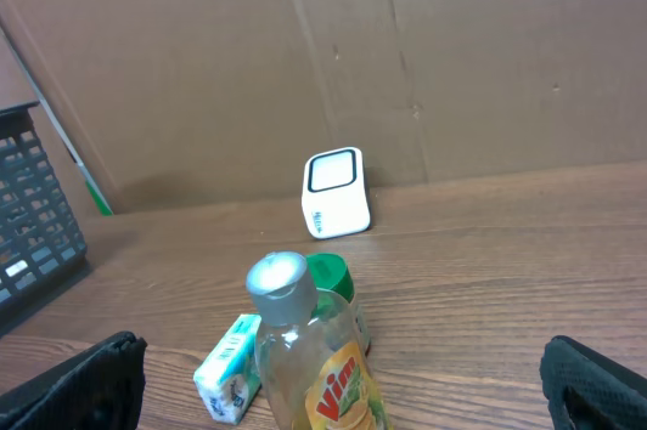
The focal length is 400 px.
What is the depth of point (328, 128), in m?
0.660
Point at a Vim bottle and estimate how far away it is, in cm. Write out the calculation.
Position in the image: (315, 346)
Edge pixels: (256, 365), (358, 332)
Size in pixels = sqrt((358 - 256)^2 + (365 - 332)^2) = 107 px
True size: about 5.5 cm
Distance from the camera = focal length * true size / size in pixels = 400 * 5.5 / 107 = 20.6 cm
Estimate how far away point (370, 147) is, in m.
0.652
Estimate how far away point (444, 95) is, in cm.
56.9
